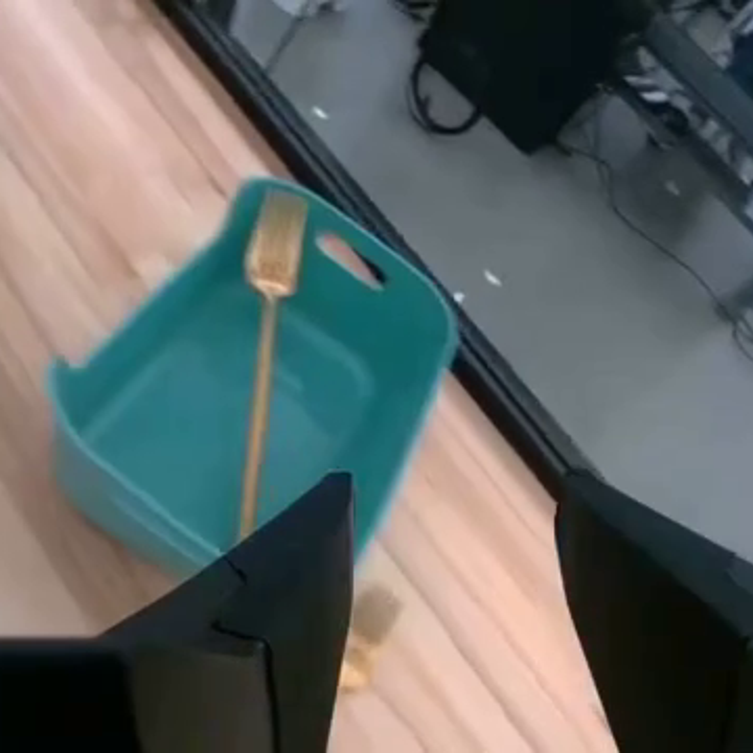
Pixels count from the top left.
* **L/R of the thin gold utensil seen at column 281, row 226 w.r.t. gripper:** left
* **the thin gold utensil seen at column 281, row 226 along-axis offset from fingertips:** 29.4 cm
